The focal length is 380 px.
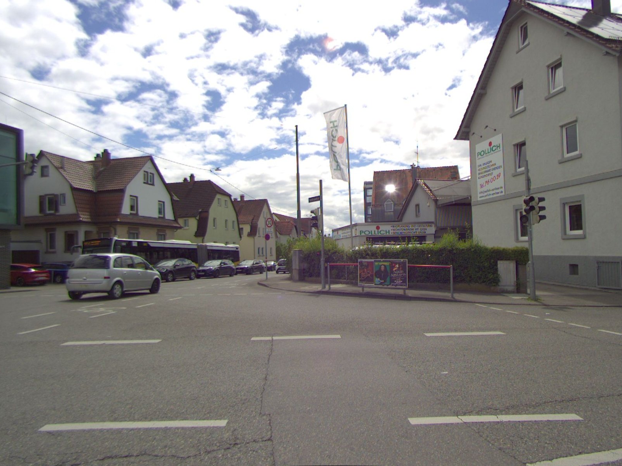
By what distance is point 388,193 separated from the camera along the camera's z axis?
52418mm

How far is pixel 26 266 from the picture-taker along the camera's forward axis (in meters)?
27.5

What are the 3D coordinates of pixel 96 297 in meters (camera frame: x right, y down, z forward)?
(-7.14, 2.08, 13.36)

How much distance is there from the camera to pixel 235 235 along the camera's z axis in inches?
2145

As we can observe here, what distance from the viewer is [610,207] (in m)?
13.2

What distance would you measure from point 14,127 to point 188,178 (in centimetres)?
2581

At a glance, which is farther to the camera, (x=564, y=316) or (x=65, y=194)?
(x=65, y=194)

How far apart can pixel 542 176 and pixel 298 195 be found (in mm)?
17209

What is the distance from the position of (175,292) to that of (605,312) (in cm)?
1346

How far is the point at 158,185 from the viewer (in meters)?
38.7

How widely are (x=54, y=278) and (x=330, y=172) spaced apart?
1680 centimetres

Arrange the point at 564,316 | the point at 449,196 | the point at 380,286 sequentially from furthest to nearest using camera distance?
the point at 449,196, the point at 380,286, the point at 564,316

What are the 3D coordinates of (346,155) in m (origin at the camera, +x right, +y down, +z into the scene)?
(2.49, -5.05, 26.01)

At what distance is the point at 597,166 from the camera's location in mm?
13697

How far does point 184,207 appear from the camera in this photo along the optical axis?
47.8m

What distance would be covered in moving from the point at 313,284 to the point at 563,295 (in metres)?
8.93

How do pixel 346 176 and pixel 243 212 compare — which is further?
pixel 243 212

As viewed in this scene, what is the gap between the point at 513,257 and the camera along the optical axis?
13.1m

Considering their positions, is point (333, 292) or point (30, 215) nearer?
point (333, 292)

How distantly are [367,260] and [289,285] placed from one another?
162 inches

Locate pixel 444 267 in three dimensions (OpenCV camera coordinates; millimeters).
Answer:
(4844, 1201, 13597)

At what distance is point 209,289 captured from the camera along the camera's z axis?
16303 millimetres

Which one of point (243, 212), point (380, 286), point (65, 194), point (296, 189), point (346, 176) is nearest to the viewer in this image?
point (380, 286)
